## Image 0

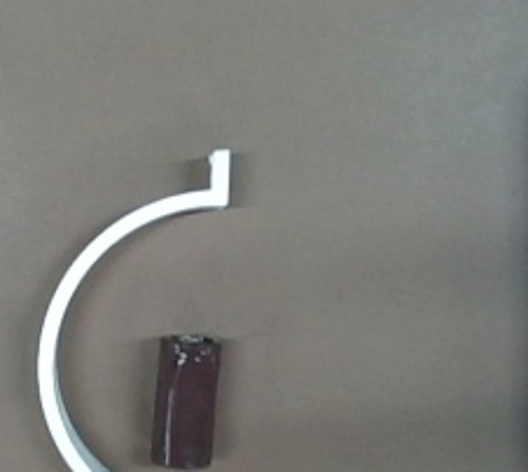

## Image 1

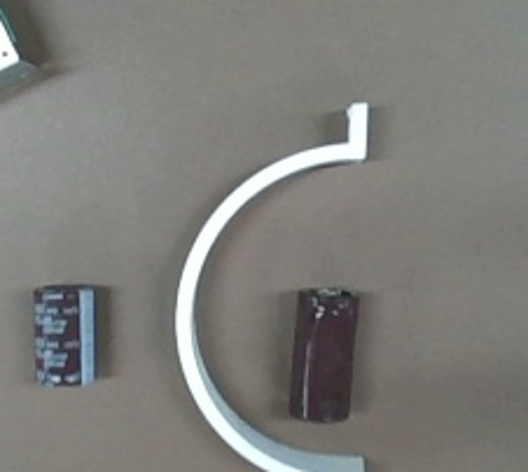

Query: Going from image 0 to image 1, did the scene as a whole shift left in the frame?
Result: no
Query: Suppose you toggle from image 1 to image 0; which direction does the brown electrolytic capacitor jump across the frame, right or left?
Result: left
